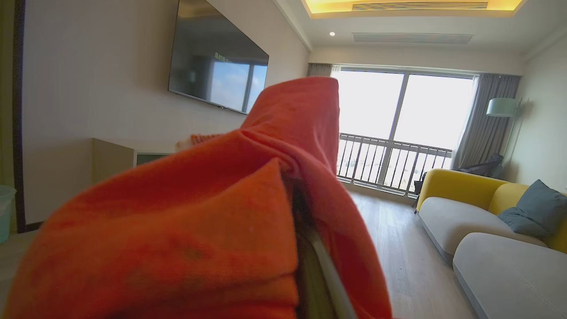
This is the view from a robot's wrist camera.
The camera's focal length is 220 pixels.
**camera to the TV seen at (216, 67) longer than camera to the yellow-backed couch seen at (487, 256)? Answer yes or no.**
Yes.

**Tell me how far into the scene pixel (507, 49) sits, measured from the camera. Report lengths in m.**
The depth is 2.70 metres.

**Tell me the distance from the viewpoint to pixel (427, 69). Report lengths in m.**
It's 3.13 metres away.

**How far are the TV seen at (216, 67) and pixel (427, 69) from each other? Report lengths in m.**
3.01 metres

